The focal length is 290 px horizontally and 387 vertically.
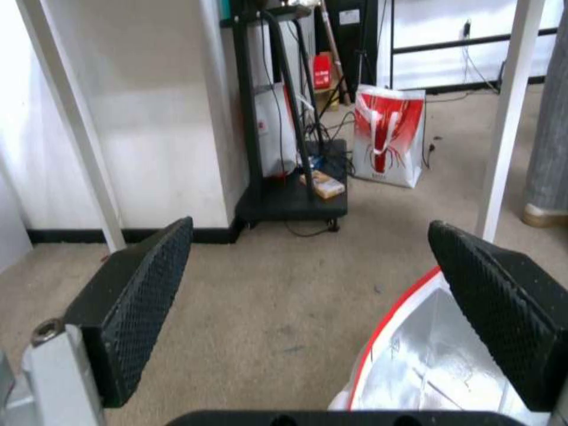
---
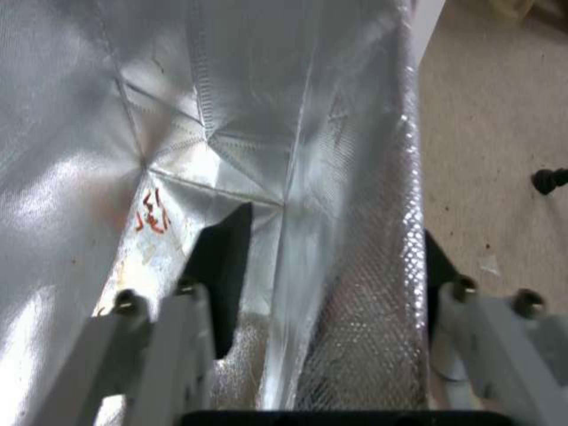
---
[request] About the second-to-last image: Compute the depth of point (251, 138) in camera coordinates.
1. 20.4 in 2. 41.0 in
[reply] 2.
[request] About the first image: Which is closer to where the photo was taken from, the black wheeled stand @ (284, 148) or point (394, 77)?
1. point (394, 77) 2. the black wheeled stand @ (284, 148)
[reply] 2.
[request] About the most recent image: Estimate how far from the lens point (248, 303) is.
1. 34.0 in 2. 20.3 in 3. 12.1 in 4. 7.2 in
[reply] 3.
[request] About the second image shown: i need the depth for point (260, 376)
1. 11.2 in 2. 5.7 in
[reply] 1.
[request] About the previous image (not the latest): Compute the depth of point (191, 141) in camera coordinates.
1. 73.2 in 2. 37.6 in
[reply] 2.
